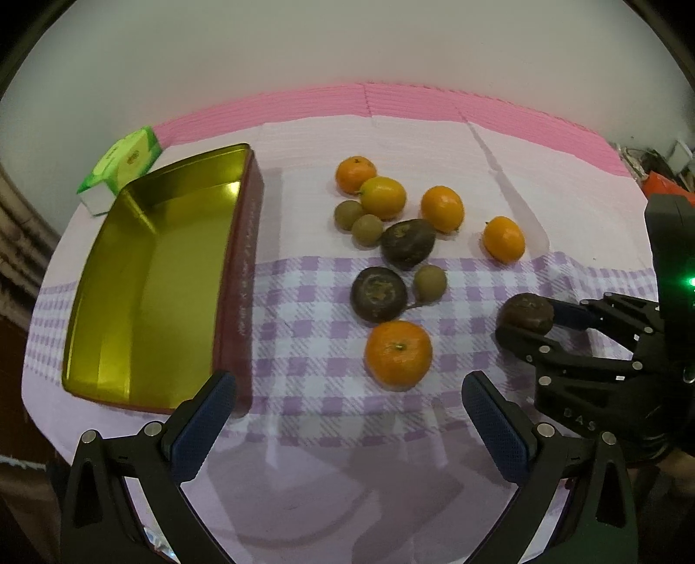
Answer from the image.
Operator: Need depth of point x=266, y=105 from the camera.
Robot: 34.8 centimetres
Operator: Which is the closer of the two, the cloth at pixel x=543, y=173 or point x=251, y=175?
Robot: point x=251, y=175
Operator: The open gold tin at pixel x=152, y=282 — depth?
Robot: 20.5 centimetres
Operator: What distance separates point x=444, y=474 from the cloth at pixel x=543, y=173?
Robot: 36.8 centimetres
